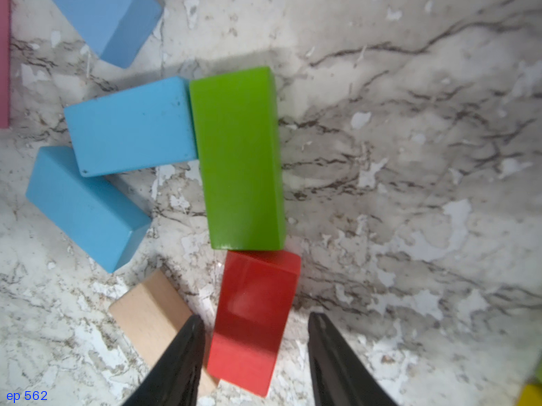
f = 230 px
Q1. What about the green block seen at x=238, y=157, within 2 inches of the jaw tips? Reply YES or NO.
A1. NO

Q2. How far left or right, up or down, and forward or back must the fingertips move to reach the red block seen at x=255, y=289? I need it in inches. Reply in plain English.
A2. To get to the red block seen at x=255, y=289: 0.0 inches right, 0.7 inches up and 0.1 inches forward.

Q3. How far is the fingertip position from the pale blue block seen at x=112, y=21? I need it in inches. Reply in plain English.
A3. Something like 4.8 inches.

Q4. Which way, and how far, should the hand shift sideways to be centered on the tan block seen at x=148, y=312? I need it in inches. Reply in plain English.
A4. From here, 1.9 inches left.

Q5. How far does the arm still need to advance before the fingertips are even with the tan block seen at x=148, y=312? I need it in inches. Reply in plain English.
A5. That'd be 0.5 inches.

